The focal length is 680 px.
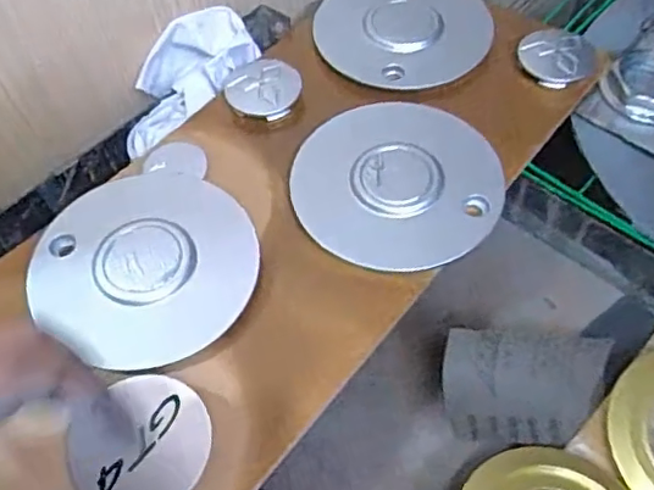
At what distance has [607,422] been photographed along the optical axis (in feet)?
1.398

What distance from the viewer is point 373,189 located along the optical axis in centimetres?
45.9

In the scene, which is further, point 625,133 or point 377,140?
point 625,133

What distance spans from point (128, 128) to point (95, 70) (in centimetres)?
5.1

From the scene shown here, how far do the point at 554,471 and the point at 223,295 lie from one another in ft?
0.723

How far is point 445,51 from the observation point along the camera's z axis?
0.535 m

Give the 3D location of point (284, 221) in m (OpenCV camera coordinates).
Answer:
(-0.028, -0.016, 0.456)

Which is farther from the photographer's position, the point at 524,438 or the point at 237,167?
the point at 237,167

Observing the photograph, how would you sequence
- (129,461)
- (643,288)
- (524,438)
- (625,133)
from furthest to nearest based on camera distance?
(625,133), (643,288), (524,438), (129,461)

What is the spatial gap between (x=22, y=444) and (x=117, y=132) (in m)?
0.245

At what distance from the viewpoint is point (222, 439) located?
1.256 ft

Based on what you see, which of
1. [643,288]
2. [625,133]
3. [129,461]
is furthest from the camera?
[625,133]

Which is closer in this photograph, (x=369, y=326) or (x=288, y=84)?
(x=369, y=326)

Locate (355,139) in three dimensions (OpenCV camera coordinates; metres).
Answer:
(0.020, -0.075, 0.484)

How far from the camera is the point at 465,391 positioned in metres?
0.406

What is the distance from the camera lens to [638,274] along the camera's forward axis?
0.475 metres

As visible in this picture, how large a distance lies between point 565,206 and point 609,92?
11.45 inches

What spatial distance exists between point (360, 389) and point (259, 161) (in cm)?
17.8

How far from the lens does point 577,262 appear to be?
0.488 metres

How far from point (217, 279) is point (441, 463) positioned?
0.180 m

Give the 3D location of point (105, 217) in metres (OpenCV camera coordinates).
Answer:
(-0.148, -0.018, 0.454)

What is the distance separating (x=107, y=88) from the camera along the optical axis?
50.6cm

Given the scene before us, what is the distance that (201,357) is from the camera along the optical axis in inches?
15.94
